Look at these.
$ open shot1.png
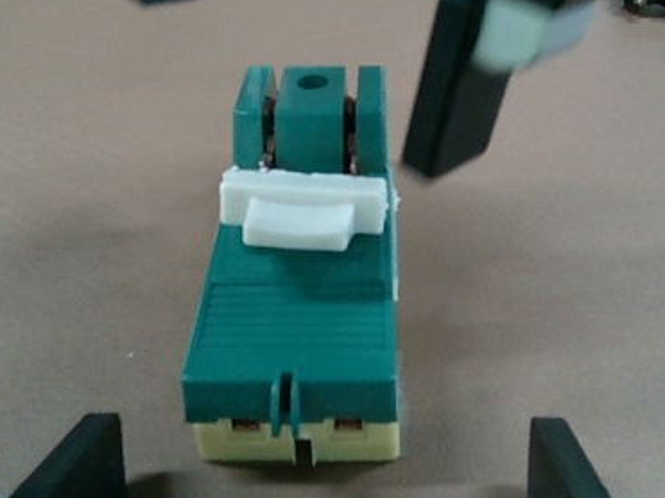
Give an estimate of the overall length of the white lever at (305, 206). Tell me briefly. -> Approximately 1.5 inches.
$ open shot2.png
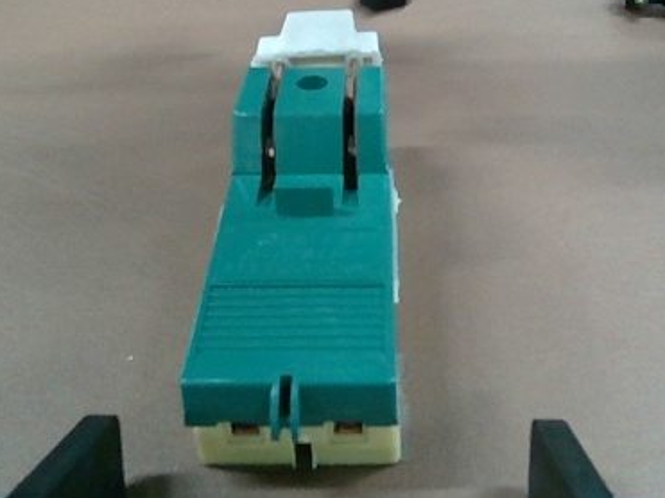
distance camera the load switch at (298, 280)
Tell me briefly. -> Estimated at 6.2 inches.
